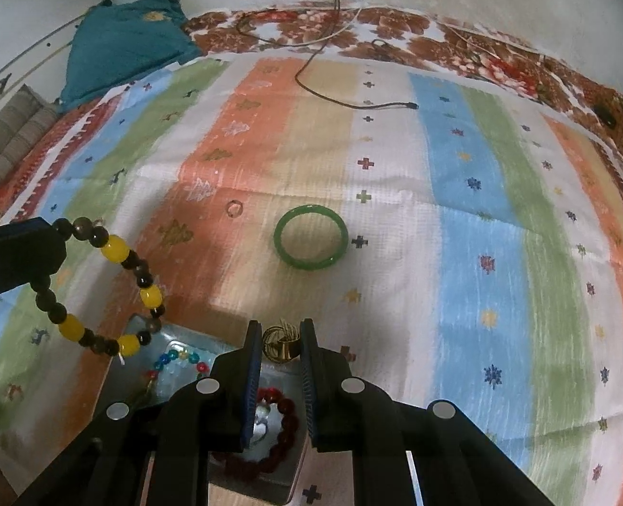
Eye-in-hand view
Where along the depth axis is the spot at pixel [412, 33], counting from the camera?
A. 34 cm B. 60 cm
B.
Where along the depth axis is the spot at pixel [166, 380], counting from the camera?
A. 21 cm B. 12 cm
A.
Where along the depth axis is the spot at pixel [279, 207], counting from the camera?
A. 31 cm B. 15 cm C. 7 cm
A.
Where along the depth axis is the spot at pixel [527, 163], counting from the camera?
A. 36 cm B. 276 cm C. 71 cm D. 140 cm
A.
